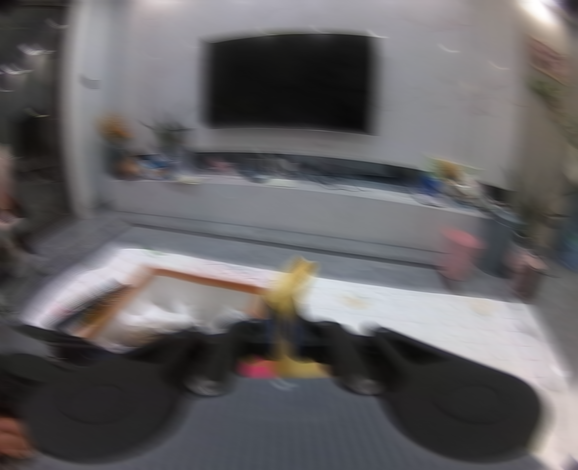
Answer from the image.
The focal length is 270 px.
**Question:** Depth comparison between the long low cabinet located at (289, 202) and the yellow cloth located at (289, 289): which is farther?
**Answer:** I think the long low cabinet.

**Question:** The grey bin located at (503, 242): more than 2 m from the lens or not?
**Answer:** No

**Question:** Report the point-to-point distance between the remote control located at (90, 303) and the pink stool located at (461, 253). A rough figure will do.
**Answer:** Estimated: 1.5 m.

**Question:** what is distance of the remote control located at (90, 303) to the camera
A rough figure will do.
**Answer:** That's 0.4 m.

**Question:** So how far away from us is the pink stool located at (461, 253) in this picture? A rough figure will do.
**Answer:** 1.2 m from the camera.

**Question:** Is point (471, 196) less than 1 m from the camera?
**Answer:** No

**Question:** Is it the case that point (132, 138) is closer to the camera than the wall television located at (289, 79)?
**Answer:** No

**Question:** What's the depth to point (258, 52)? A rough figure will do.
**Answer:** Maybe 1.4 m.

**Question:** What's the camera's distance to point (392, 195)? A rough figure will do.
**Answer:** 1.6 m from the camera.

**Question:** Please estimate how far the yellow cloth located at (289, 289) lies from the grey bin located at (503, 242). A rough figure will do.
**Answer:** Just about 1.7 m.

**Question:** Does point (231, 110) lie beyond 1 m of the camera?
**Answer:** Yes

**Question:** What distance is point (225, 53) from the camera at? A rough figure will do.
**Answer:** 1.5 m from the camera.

